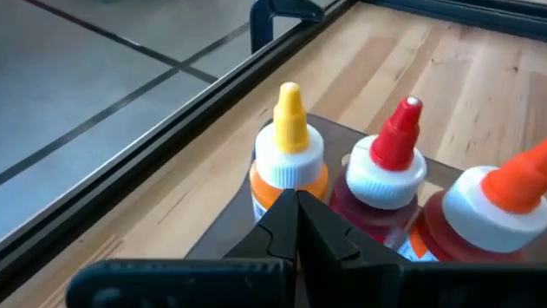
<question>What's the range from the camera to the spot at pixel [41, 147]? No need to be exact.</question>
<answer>About 140 centimeters</answer>
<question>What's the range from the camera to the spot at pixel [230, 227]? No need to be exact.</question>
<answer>About 19 centimeters</answer>
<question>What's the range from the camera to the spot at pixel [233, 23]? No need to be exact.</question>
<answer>About 232 centimeters</answer>
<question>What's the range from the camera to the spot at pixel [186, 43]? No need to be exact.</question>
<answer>About 210 centimeters</answer>
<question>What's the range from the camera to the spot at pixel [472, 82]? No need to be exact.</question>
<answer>About 30 centimeters</answer>
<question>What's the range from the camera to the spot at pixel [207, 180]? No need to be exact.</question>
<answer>About 22 centimeters</answer>
